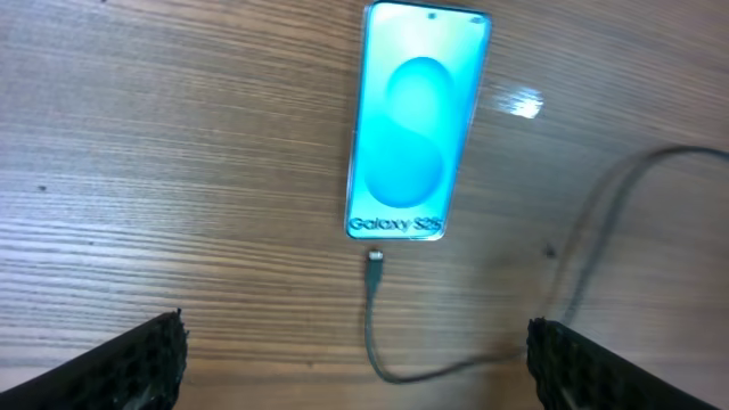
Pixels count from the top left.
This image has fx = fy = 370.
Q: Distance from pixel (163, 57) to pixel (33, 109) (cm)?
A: 7 centimeters.
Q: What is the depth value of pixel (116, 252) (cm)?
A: 23 centimeters.
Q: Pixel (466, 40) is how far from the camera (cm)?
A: 20 centimeters.
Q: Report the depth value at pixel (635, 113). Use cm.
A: 26 centimeters.
